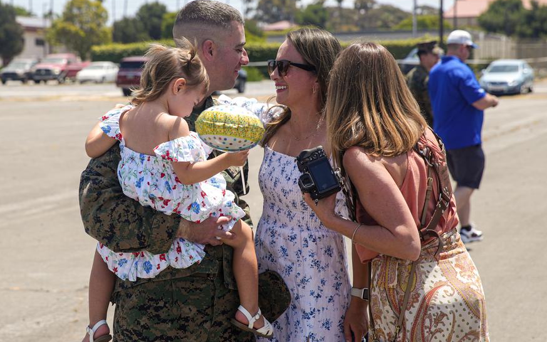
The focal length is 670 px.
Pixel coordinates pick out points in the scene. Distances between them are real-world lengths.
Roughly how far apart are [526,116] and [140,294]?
19242 millimetres

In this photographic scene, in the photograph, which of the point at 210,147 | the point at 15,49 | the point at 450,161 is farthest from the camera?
the point at 15,49

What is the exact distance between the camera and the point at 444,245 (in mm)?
2527

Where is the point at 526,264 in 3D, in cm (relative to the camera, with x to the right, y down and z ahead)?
(237, 87, 627)

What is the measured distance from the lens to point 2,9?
68.0 meters

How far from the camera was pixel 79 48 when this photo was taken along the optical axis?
61114 mm

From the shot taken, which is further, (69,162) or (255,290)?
(69,162)

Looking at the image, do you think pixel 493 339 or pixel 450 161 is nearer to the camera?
pixel 493 339

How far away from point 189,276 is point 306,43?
1.13 m

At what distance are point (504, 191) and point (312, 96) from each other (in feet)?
24.0

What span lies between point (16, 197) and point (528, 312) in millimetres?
6786

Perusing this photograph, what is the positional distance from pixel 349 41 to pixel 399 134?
532 mm

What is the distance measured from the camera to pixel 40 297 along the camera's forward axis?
5.53 meters

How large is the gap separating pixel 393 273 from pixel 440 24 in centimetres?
2893

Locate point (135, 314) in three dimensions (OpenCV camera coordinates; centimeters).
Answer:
(-52, 54, 251)

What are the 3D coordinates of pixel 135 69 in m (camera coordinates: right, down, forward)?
(-5.90, -4.31, 28.59)

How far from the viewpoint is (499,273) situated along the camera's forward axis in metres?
6.00

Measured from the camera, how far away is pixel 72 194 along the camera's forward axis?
368 inches

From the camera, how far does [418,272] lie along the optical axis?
2.47 metres

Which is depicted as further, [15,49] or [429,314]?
[15,49]

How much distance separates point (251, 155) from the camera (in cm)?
1262

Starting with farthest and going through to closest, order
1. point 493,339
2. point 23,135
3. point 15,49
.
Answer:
point 15,49, point 23,135, point 493,339

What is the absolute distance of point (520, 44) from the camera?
5297 centimetres
